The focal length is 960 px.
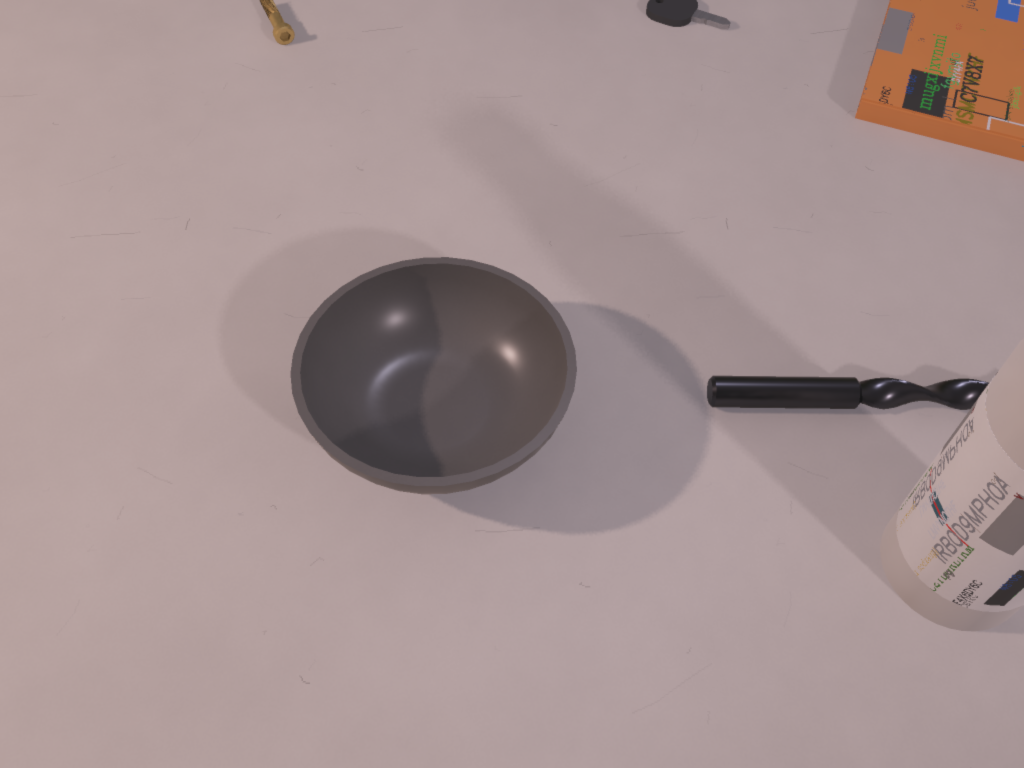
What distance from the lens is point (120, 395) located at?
0.326 meters

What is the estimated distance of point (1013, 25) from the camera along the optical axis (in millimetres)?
444

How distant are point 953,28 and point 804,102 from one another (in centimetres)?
8.6

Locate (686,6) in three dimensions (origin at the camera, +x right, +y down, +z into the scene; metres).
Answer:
(0.084, -0.181, 0.459)

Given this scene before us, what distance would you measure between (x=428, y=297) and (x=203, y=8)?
228 millimetres

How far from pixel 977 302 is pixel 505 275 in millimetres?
180

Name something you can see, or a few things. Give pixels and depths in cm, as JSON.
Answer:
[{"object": "bolt", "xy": [278, 23], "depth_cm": 43.9}]

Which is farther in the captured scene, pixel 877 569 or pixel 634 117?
pixel 634 117

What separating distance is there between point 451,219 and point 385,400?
0.092m

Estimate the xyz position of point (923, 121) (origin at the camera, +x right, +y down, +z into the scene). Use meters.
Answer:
(0.175, -0.112, 0.407)

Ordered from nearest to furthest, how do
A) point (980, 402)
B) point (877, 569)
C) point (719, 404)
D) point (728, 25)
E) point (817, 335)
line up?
point (980, 402), point (877, 569), point (719, 404), point (817, 335), point (728, 25)

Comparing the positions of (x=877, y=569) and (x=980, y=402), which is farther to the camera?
(x=877, y=569)

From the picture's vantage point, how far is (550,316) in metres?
0.313

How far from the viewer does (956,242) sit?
37.6cm

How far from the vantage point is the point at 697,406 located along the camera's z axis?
32.8cm

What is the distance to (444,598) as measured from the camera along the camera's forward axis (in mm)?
286

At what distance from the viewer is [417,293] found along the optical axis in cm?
33.2

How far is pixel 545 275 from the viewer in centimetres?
36.2
